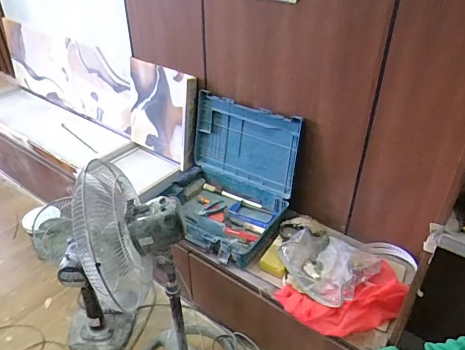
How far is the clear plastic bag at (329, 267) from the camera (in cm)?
138.6
